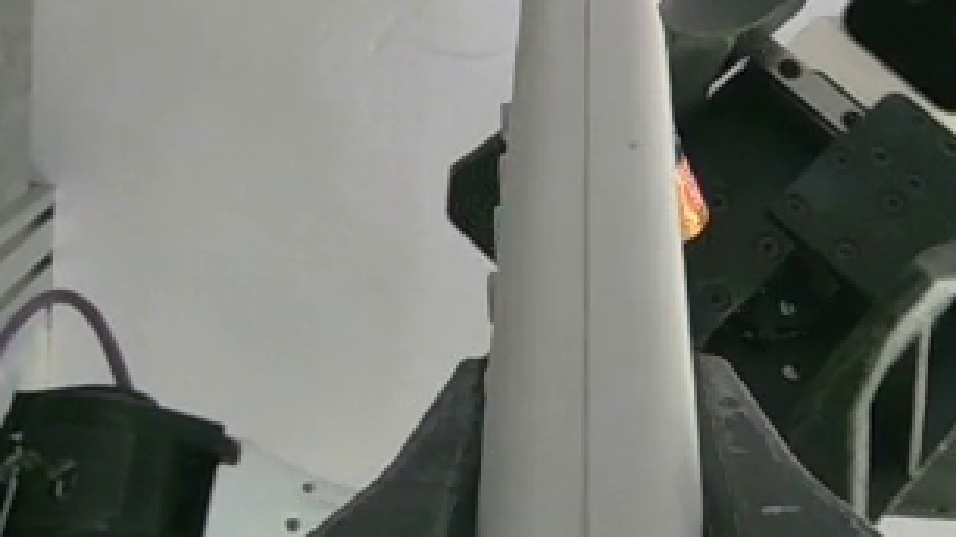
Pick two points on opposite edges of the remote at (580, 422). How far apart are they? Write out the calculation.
Physical span ≈ 1.6 cm
Opposite edges: (486, 418), (698, 428)
Apparent span = √((698 − 486)² + (428 − 418)²) = 212 px
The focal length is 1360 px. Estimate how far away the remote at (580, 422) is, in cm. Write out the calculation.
Distance = focal length × physical span ÷ apparent span = 1360 × 1.6 ÷ 212 = 10.3 cm
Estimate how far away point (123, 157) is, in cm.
79.8
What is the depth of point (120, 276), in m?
0.821
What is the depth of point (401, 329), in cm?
84.6
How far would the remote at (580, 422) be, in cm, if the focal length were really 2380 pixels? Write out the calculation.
Distance = focal length × physical span ÷ apparent span = 2380 × 1.6 ÷ 212 = 18.0 cm
